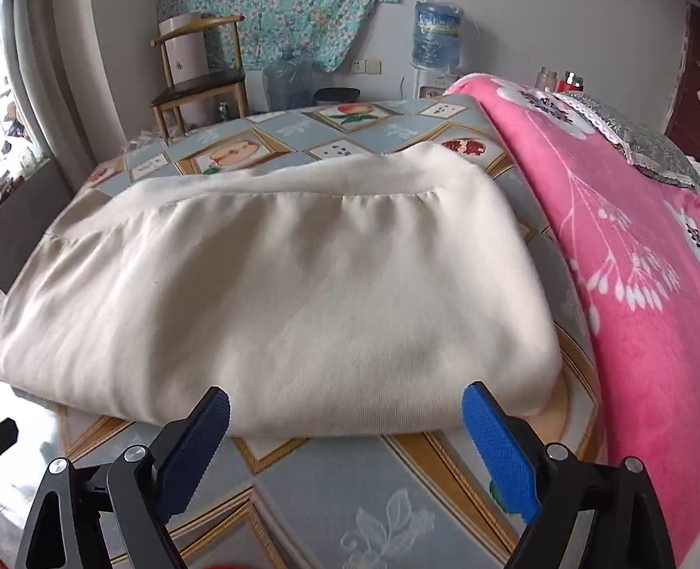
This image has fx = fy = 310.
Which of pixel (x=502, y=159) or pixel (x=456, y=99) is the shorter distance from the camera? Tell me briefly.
Pixel (x=502, y=159), it seems.

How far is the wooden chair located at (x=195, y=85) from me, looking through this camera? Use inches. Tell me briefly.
Around 39.6 inches.

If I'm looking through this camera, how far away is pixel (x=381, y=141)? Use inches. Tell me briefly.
About 15.0 inches from the camera.

